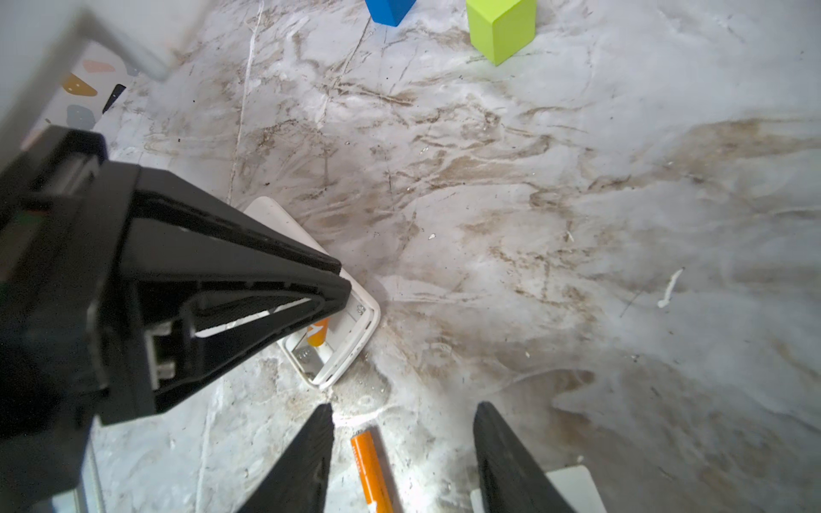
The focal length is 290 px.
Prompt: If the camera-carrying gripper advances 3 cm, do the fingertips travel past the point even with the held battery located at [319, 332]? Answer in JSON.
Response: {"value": false}

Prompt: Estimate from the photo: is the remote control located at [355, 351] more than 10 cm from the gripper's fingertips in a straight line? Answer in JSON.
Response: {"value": false}

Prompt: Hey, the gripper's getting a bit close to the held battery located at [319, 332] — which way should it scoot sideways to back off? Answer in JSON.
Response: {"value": "right"}

